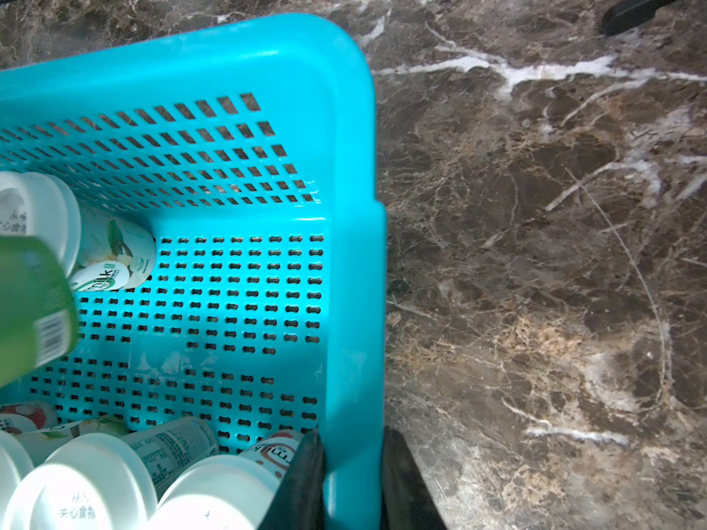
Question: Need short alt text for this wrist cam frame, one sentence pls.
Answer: A turquoise plastic basket holding several white-lidded cups sits on a brown marbled surface.

Question: Need depth of the spot at pixel (183,428) from the camera.
Answer: 7 inches

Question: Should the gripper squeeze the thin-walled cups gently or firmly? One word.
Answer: Gently

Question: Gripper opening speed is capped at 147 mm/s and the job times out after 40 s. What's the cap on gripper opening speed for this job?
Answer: 147 mm/s

Question: Which is the far one, the spot at pixel (170,306) or the spot at pixel (4,501)?
Answer: the spot at pixel (170,306)

Question: As seen in the photo, which lies farther from the camera: the basket at (341,137) or the spot at pixel (153,401)?
Answer: the spot at pixel (153,401)

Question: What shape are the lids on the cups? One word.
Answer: Round

Question: What is the Euclidean distance between the spot at pixel (165,185) and the basket at (341,137)?
Answer: 5 inches

